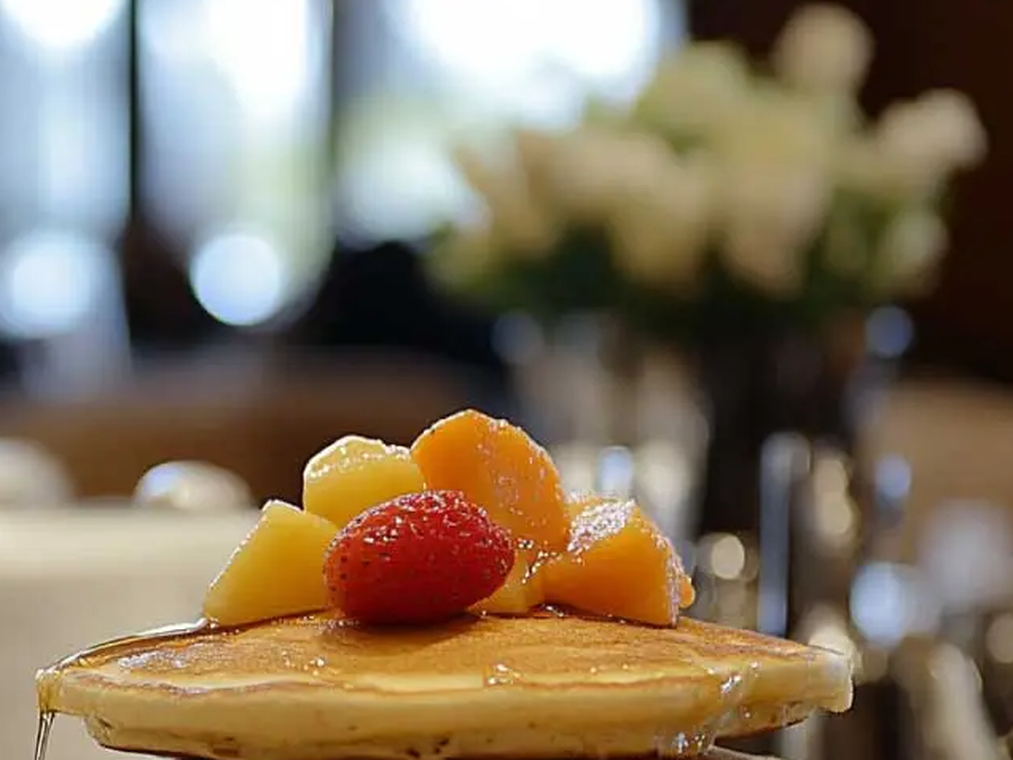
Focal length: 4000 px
Find the real distance, not the image one, between the flower arrangement @ (720,193) and the pancake @ (440,692).
Answer:
Estimated: 76.0 centimetres.
Find the depth of the flower arrangement @ (720,193).
Answer:
Roughly 132.7 centimetres from the viewpoint.
Find the depth of the pancake @ (440,692).
Answer:
It's about 59.8 centimetres away.
